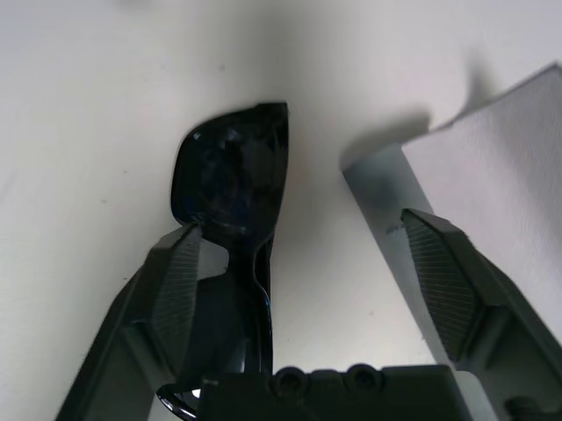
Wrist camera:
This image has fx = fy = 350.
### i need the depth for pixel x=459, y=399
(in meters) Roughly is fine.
Its depth is about 0.06 m.

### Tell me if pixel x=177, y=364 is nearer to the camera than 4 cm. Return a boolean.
false

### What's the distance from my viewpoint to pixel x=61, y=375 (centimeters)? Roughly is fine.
It's roughly 15 cm from the lens.

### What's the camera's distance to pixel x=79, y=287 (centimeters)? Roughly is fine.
Roughly 16 cm from the viewpoint.

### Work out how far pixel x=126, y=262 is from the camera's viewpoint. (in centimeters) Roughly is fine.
Pixel x=126, y=262 sits about 16 cm away.

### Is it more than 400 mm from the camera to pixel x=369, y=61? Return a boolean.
false

